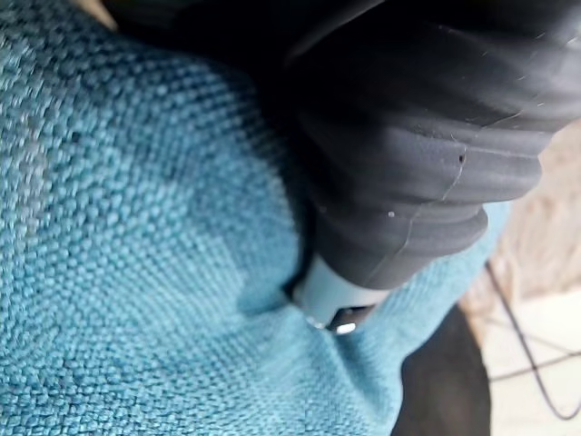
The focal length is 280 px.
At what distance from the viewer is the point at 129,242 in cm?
7.1

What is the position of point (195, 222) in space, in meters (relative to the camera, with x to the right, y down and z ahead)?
(-0.026, -0.003, 0.074)

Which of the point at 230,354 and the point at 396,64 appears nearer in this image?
the point at 396,64

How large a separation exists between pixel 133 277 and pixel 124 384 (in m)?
0.03

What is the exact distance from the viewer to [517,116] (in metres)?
0.06

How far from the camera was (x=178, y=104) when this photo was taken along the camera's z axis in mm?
69

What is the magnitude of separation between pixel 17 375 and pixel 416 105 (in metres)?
0.12

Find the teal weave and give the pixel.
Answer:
(136, 272)

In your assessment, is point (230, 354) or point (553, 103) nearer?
point (553, 103)

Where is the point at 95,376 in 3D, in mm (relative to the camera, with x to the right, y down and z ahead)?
(-54, 38, 77)

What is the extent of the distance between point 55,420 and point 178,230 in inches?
2.36

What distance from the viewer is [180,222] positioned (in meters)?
0.07

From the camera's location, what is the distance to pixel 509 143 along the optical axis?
6.6cm

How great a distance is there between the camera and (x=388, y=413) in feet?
0.39

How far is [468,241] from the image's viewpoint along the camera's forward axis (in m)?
0.07

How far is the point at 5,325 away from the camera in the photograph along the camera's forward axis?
0.225 ft

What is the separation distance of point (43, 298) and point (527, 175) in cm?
12.4
